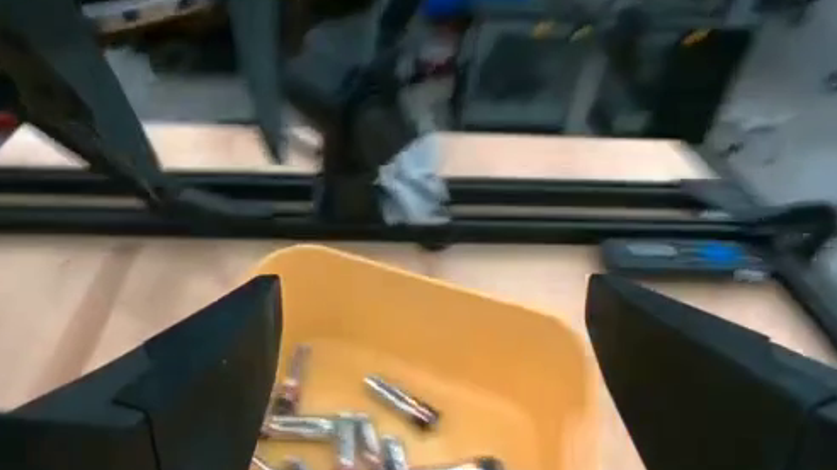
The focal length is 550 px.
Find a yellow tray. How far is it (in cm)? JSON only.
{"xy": [480, 355], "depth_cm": 33.3}
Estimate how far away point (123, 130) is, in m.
0.156
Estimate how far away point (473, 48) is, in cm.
208.1
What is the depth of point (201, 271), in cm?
42.4
